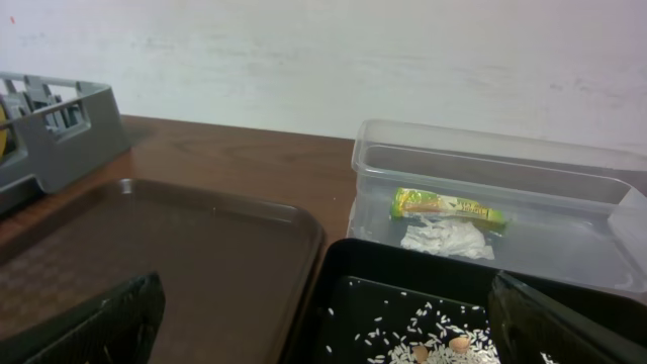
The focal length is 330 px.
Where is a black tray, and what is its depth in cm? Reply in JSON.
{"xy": [387, 271], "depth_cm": 30.9}
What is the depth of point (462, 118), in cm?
56.3
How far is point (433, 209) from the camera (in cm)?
36.6
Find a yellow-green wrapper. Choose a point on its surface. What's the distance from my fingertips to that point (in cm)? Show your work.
Where the fingertips would meet: pixel (319, 300), depth ≈ 9.5 cm
Yellow-green wrapper: pixel (417, 202), depth ≈ 37.2 cm
Ahead = object depth − fingertip depth = 37.2 − 9.5 = 27.7 cm
Right of the fingertips ≈ 11.0 cm
Down from the fingertips ≈ -1.0 cm
Total distance = √(ahead² + right² + down²) = √(27.7² + 11.0² + (-1.0)²) = 29.8 cm
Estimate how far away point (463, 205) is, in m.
0.37
